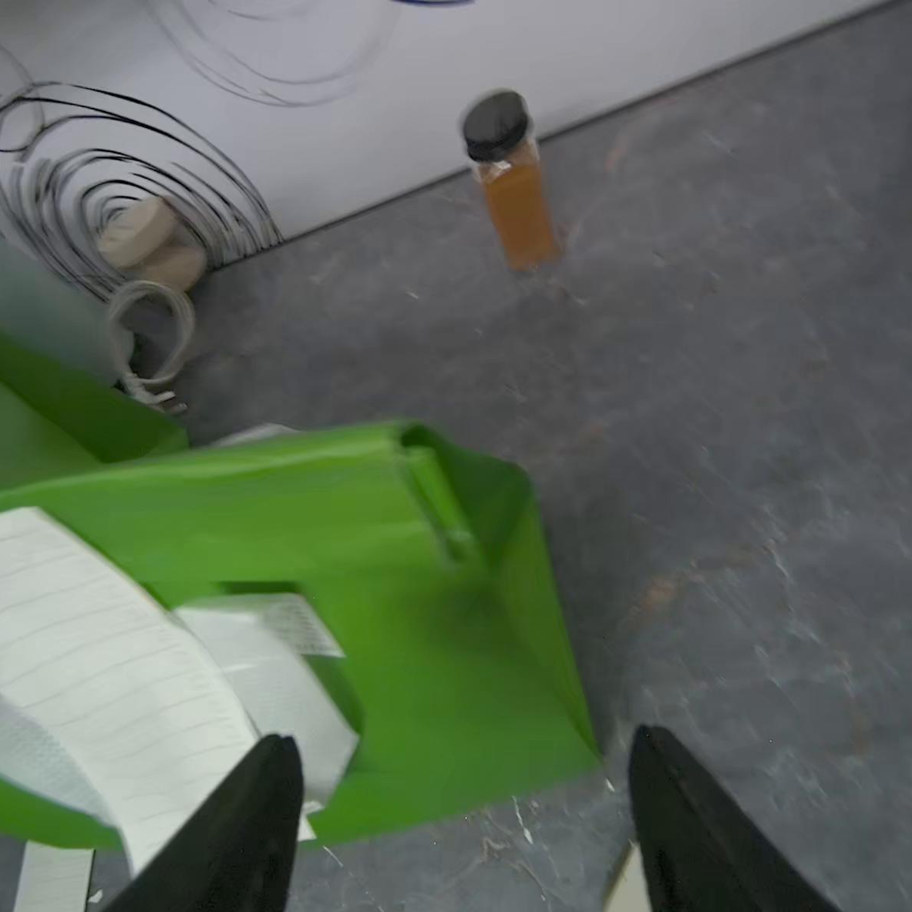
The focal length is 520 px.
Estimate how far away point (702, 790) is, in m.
0.07
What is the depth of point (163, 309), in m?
0.57
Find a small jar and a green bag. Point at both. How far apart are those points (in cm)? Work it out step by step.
Small jar: pixel (497, 123), depth ≈ 31.6 cm
Green bag: pixel (374, 518), depth ≈ 11.1 cm
Offset across the image ≈ 20.7 cm
Depth offset = 31.6 - 11.1 = 20.5 cm
Distance = √(offset across the image² + depth offset²) = √(20.7² + 20.5²) = 29.1 cm
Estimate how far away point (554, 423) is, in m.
0.34
